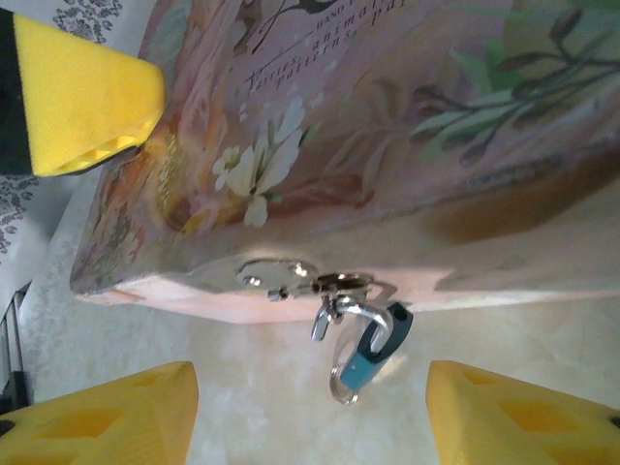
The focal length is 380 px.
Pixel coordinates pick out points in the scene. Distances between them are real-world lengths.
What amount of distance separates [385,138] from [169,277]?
73mm

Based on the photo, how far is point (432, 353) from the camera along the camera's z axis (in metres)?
0.13

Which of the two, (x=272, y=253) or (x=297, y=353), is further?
(x=297, y=353)

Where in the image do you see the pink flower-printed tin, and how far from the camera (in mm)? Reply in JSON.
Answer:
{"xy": [407, 126], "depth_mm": 63}

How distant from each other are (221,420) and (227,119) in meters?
0.16

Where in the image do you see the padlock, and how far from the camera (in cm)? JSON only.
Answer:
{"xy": [373, 354], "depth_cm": 11.3}

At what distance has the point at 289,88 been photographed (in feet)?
0.30

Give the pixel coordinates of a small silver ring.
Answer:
(343, 389)

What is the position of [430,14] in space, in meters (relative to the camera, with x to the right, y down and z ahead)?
(0.022, -0.040, 0.068)

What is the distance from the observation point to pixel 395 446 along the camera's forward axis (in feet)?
0.43

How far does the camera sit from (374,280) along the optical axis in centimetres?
9.5

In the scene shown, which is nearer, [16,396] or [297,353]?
[297,353]

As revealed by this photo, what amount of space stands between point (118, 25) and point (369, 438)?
0.71m

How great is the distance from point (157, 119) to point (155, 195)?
0.128ft

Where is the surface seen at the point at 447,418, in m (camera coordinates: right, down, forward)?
(0.030, 0.040, 0.083)

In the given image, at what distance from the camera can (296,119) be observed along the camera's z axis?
3.38 inches

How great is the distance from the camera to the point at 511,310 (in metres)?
0.12

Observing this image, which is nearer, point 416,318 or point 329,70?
point 329,70

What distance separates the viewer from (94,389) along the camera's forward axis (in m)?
0.08

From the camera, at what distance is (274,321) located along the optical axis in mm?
188
